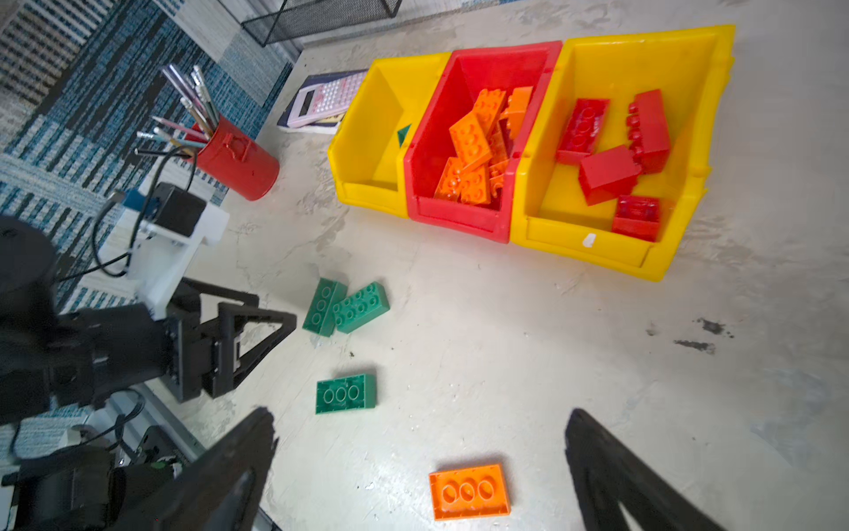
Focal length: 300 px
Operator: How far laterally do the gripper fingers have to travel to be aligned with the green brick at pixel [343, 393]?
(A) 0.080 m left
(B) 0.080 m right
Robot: A
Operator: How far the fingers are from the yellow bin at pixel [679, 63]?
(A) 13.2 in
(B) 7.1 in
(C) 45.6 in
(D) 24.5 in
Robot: A
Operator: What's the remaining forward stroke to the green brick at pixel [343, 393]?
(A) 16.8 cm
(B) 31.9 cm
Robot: A
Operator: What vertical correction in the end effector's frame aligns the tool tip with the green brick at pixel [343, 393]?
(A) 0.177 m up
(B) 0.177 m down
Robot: B
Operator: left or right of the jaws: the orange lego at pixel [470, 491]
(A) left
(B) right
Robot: B
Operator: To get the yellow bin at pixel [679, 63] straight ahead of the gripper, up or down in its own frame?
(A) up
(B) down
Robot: A
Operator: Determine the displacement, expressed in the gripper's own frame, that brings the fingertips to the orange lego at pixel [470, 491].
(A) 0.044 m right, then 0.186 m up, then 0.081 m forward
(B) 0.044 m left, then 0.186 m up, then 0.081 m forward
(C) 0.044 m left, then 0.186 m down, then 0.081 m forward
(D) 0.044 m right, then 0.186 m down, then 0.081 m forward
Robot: D
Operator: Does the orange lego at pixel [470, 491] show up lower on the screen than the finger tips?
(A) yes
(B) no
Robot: A
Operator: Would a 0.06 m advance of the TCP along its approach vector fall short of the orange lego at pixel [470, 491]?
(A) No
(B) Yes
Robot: B
